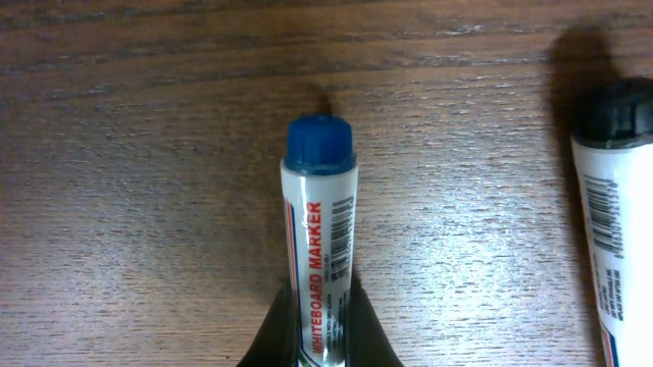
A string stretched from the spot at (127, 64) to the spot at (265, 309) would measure 7.5 cm.
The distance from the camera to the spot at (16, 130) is 7.7 cm.
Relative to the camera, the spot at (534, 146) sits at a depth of 7.6 cm.
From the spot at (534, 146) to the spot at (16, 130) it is 12.1 cm.
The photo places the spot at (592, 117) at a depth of 6.5 cm.
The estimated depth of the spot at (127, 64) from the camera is 7.0 cm.
